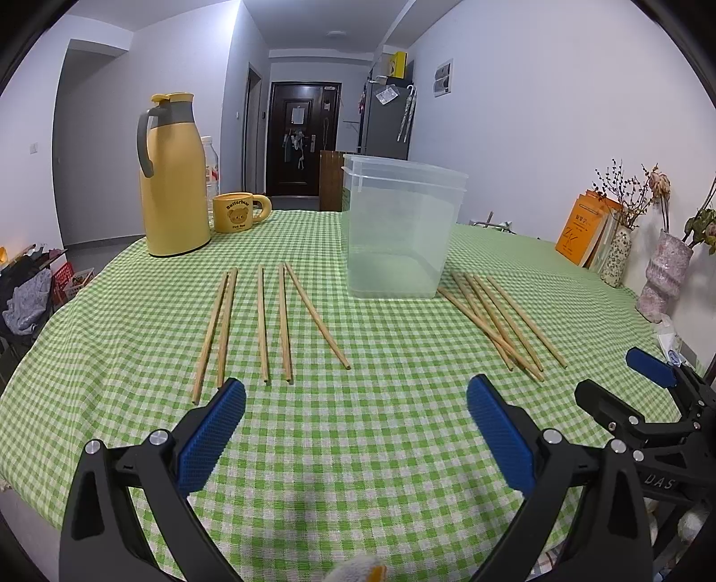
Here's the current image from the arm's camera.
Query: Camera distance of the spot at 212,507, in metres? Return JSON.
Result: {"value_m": 0.123}
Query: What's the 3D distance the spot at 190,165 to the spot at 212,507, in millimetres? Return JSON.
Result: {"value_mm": 503}
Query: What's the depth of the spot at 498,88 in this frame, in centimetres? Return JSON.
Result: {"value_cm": 110.0}
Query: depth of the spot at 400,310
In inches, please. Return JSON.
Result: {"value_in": 13.7}
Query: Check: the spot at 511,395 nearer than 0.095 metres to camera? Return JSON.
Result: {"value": false}
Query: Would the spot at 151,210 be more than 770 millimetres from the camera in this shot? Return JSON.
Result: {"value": false}
